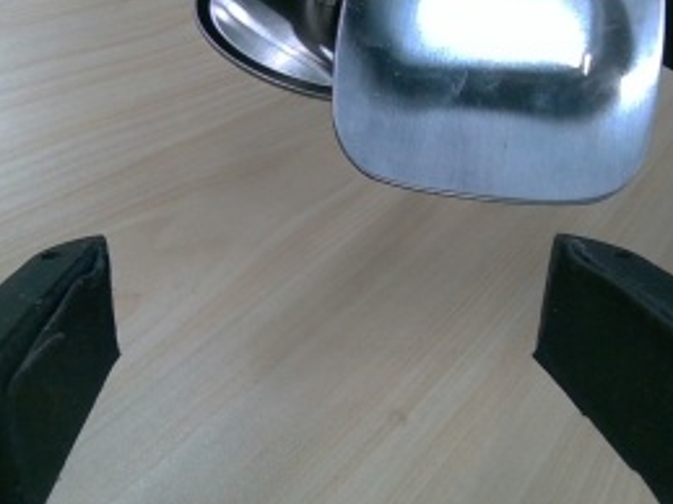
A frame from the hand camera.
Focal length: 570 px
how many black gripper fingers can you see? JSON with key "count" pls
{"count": 2}
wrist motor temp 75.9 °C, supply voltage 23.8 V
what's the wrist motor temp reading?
75.9 °C
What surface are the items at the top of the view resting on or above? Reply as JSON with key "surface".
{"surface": "light wood-grain surface"}
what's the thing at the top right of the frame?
It's a shiny silver metal piece, flat with rounded corners.
what is distance of the surface at (x=539, y=42) to the camera
(Unit: cm) Tell me briefly.
Maybe 14.1 centimeters.
Find which of the point located at (x=500, y=55) and the surface at (x=224, y=40) lies farther from the camera. Tell me briefly.
The surface at (x=224, y=40), I'd say.
